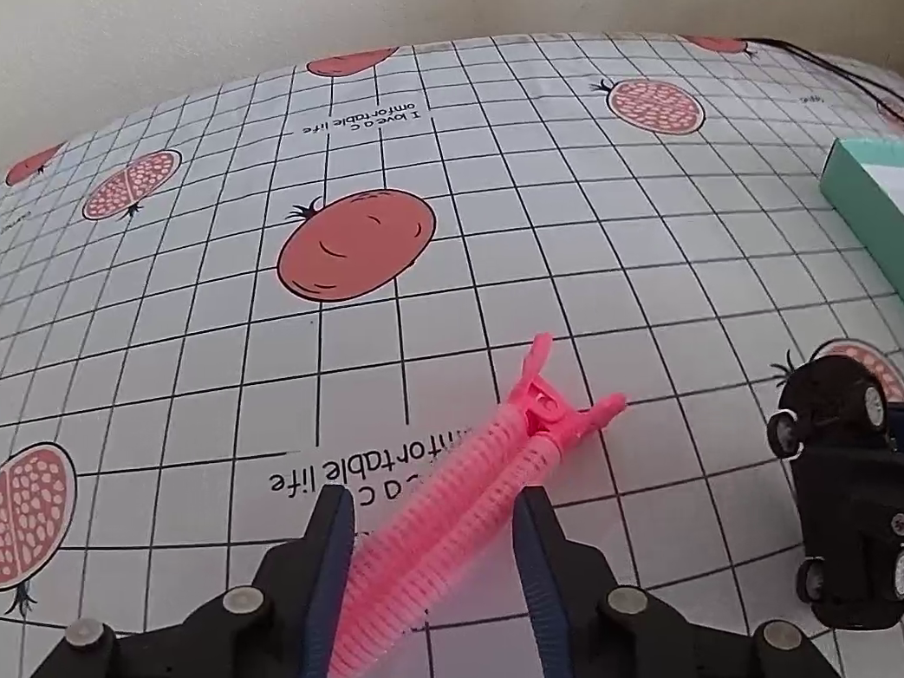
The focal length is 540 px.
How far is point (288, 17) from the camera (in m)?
0.356
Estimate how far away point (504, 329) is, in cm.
18.4
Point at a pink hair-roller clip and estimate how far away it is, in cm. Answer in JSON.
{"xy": [404, 565], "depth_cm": 12.1}
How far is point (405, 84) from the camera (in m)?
0.303
